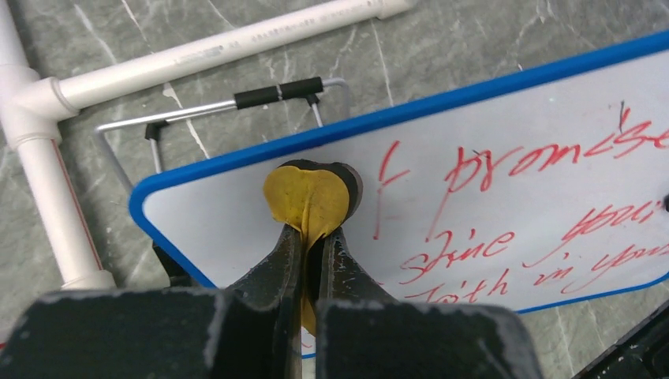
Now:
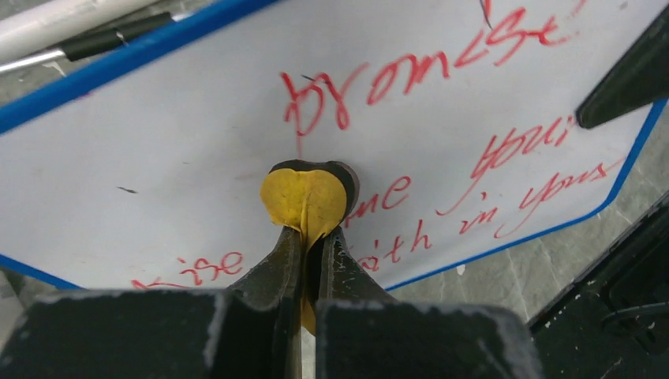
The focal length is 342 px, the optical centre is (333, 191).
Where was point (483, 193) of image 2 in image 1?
[566, 253]
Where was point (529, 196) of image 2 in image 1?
[603, 260]
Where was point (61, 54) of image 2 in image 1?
[233, 103]
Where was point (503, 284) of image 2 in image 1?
[551, 338]
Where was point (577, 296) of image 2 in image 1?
[621, 358]
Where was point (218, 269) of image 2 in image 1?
hidden
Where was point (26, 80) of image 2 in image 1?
[149, 105]
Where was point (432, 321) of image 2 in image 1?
on the gripper
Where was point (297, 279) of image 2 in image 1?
on the gripper
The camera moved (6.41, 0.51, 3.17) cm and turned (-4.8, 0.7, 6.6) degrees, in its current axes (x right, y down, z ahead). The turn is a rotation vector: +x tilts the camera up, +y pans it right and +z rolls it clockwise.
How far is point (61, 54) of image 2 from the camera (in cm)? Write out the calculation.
In image 1: (233, 103)
Lens distortion: small
With the camera's turn undone = (233, 103) rotated by (4.8, -0.7, -6.6) degrees = (215, 84)
Shift in x = 215 - 61 = 154 px
Pixels from centre = 215 - 333 = -118 px
Depth = (focal length × move right - pixels from centre × move ahead) / shift = (342 × 6.41 - (-118) × 3.17) / 154 = (2192.22 - (-374.06)) / 154 = 2566.28 / 154 = 16.7 cm
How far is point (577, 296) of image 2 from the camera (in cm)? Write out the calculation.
In image 1: (621, 358)
Lens distortion: small
With the camera's turn undone = (621, 358) rotated by (4.8, -0.7, -6.6) degrees = (620, 290)
Shift in x = 620 - 577 = 43 px
Pixels from centre = 620 - 333 = 287 px
Depth = (focal length × move right - pixels from centre × move ahead) / shift = (342 × 6.41 - 287 × 3.17) / 43 = (2192.22 - 909.79) / 43 = 1282.43 / 43 = 29.8 cm
